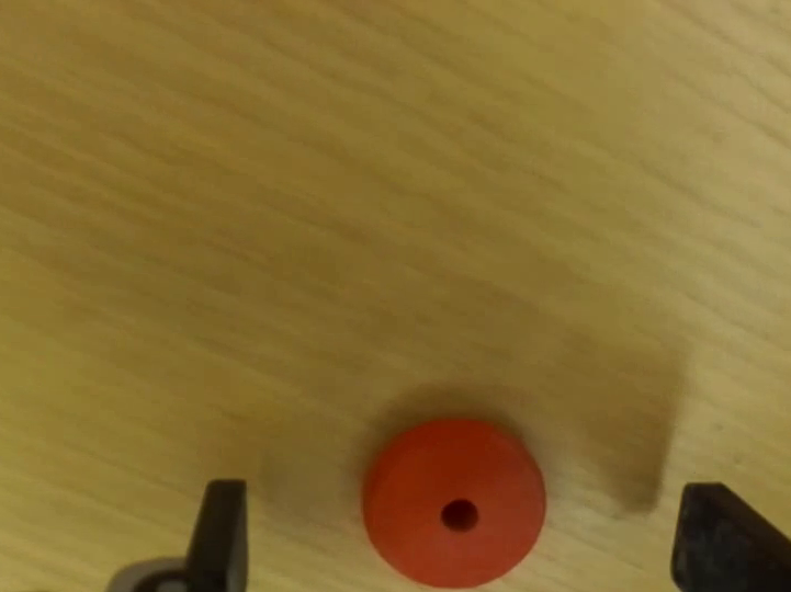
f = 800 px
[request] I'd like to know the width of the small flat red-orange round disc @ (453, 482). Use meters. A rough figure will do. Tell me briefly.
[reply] About 0.04 m, judging by the image.
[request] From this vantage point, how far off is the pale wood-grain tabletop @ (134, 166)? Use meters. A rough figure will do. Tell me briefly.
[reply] Its depth is about 0.14 m.
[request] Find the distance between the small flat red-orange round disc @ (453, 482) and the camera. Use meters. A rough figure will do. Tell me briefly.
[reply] About 0.16 m.
